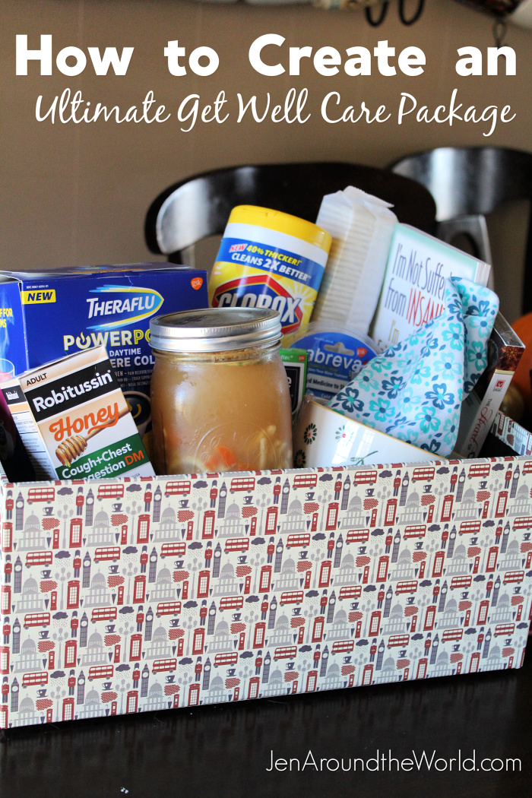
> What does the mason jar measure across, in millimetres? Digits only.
93
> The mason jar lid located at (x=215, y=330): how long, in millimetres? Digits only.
89
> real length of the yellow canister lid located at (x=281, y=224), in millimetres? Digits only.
83
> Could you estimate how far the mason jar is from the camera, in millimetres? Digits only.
739
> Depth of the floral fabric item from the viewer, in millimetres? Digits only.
794
